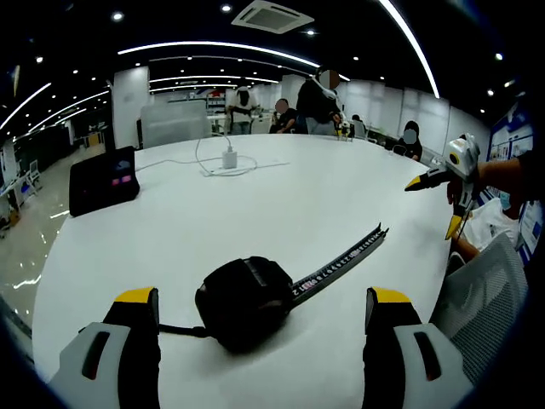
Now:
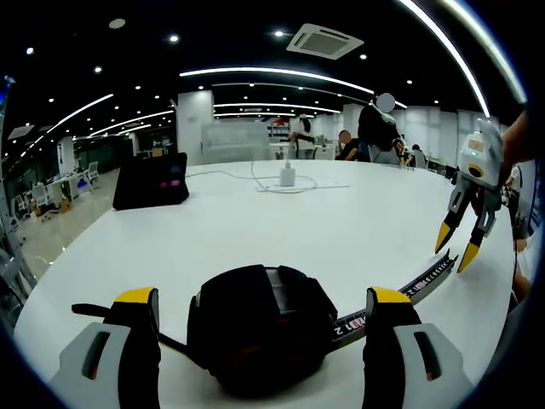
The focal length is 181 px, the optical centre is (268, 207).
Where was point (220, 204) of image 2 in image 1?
[172, 193]
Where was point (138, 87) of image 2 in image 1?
[75, 71]
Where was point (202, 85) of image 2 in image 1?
[139, 62]
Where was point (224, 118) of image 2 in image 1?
[159, 93]
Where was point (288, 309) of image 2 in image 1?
[266, 284]
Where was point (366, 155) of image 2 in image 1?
[304, 127]
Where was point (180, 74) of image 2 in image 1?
[118, 52]
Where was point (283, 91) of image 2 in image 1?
[221, 63]
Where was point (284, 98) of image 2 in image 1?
[222, 70]
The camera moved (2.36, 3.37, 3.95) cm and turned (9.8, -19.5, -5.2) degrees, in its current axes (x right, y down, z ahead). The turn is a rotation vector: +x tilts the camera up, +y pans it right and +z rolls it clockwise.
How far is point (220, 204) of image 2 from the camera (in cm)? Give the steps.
In image 1: (172, 193)
Lens distortion: too large to triangulate
Depth ~ 41.5 cm
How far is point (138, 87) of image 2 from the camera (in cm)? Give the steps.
In image 1: (75, 71)
Lens distortion: too large to triangulate
Depth ~ 275.2 cm
